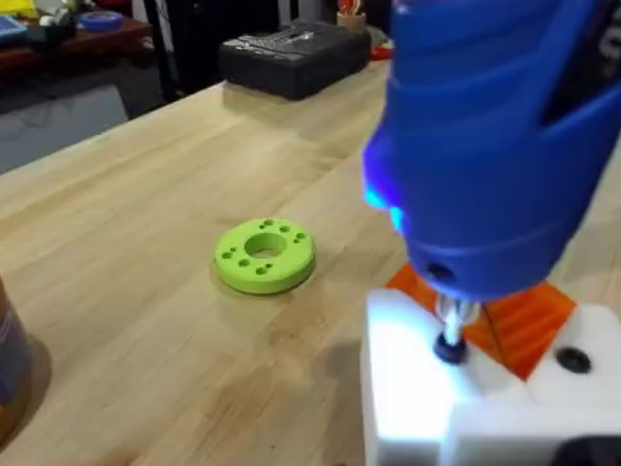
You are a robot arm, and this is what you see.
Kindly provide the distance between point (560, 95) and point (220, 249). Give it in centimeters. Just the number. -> 36.0
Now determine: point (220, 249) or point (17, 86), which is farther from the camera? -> point (17, 86)
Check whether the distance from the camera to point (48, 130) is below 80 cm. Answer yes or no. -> No.
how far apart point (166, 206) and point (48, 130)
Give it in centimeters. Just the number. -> 115.8
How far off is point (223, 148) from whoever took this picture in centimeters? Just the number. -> 62.4
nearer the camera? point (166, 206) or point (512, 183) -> point (512, 183)
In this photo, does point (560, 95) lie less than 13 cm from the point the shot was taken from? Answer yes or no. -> Yes.
